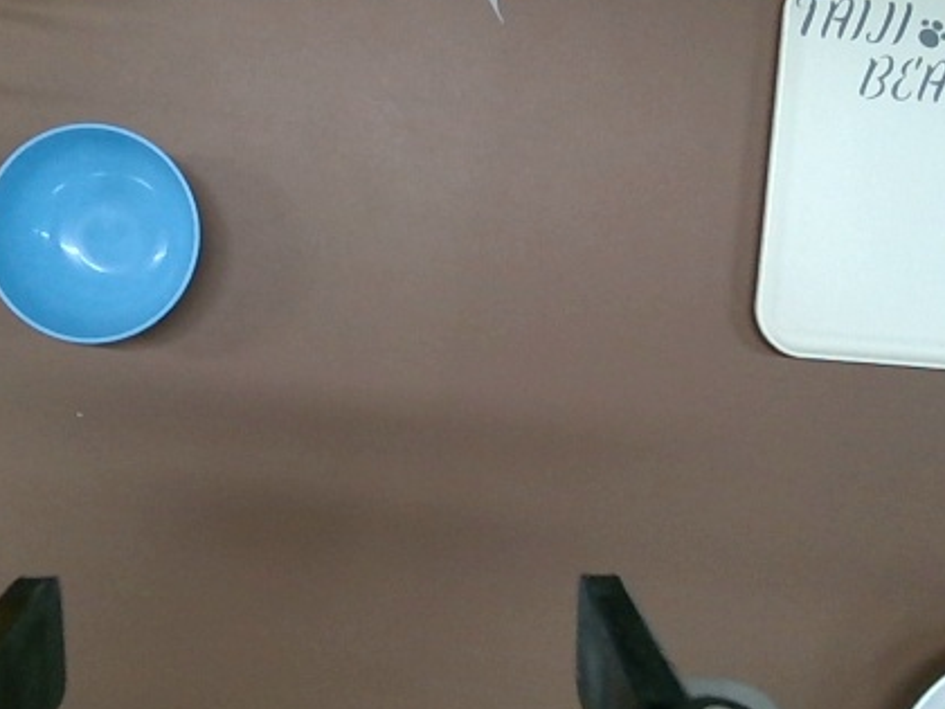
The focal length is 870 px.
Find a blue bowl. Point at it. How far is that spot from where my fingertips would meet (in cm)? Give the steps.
Where the fingertips would meet: pixel (324, 593), depth ≈ 16.4 cm
Blue bowl: pixel (88, 210), depth ≈ 56.7 cm
Forward = object depth - fingertip depth = 56.7 - 16.4 = 40.3 cm
Right of the fingertips ≈ -17.8 cm
Down from the fingertips ≈ -9.7 cm
Distance = √(forward² + right² + down²) = √(40.3² + (-17.8)² + (-9.7)²) = 45.1 cm
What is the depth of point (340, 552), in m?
0.590
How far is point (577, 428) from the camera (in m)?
0.590
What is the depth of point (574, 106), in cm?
58.5
